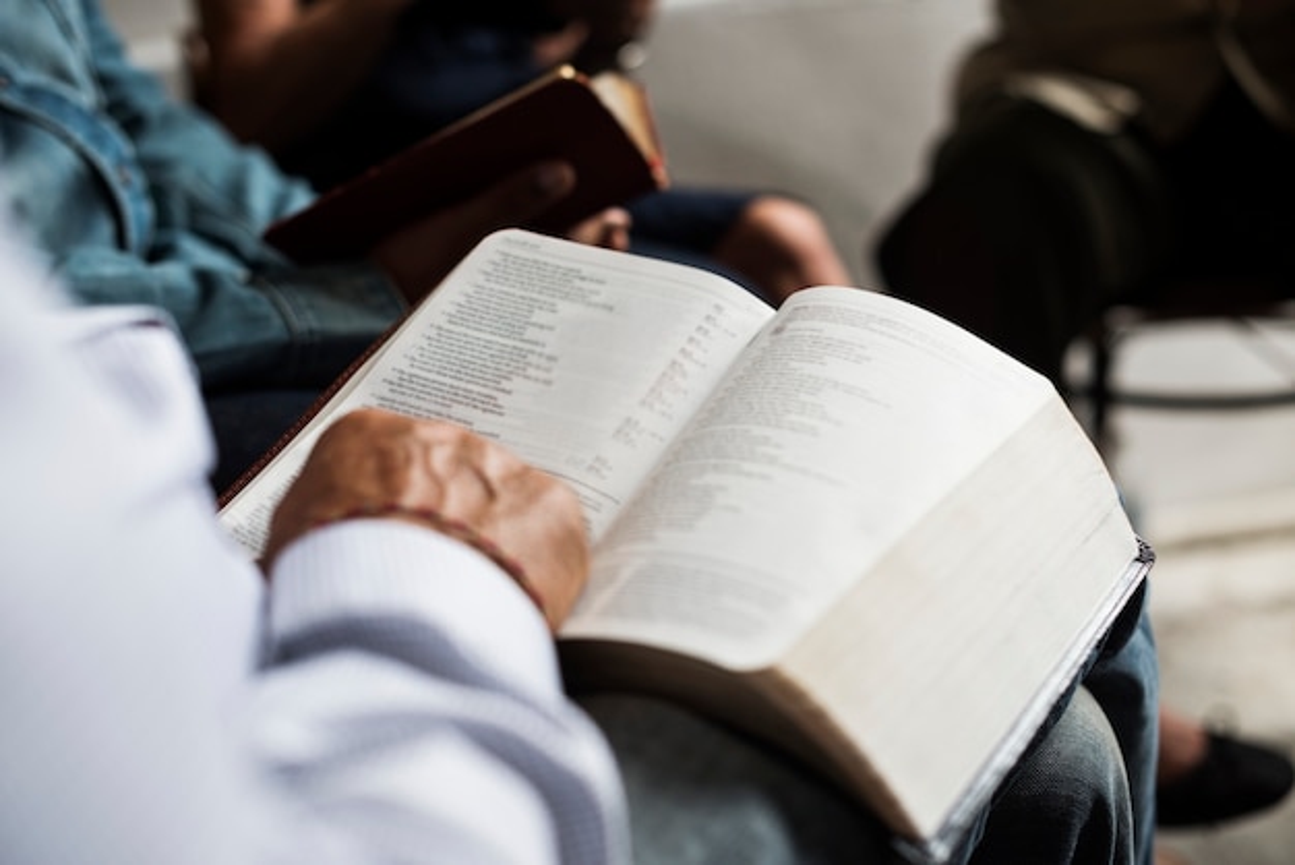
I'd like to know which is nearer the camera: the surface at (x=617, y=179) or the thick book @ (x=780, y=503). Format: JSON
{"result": "thick book @ (x=780, y=503)"}
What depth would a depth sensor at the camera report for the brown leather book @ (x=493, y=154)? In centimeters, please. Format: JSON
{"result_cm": 103.9}
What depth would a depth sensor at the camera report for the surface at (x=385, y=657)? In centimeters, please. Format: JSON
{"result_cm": 64.2}
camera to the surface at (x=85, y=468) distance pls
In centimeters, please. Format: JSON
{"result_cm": 57.7}
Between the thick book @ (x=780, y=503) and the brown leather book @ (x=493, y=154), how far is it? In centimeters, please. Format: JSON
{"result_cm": 38.1}
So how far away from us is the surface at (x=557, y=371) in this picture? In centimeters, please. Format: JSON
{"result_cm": 81.5}
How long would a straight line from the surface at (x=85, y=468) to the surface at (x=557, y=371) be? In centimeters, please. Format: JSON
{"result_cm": 26.8}
